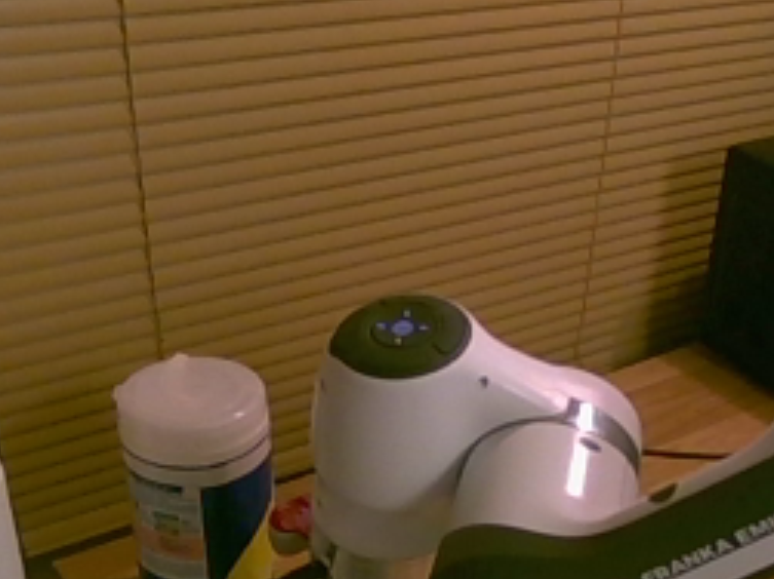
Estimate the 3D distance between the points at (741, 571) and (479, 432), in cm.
15.9
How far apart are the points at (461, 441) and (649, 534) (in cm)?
13.1
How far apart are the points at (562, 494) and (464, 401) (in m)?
0.070
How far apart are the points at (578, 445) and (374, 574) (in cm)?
14.6
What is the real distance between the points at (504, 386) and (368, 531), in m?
0.115
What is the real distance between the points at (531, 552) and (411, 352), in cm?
11.9
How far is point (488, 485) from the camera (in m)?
0.609
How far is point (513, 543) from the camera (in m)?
0.569
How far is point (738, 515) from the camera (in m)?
0.534
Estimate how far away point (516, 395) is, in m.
0.623
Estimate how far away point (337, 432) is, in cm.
62.3
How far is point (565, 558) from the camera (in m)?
0.558
